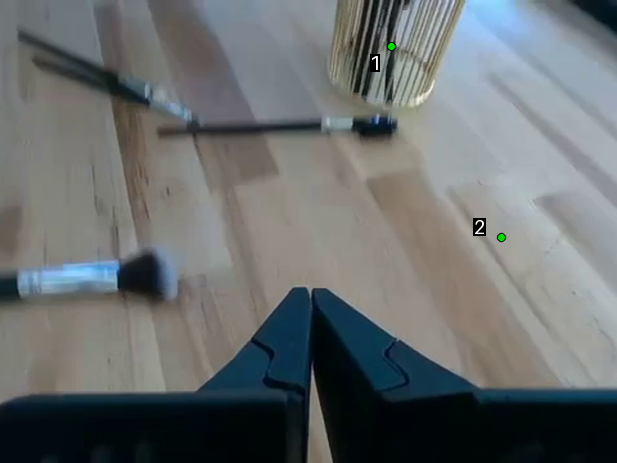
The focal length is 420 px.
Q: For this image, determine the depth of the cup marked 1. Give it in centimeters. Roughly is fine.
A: Approx. 26 cm.
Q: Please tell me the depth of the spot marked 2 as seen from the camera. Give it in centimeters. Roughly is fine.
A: Approx. 23 cm.
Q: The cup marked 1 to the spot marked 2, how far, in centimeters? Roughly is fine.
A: Approx. 13 cm.
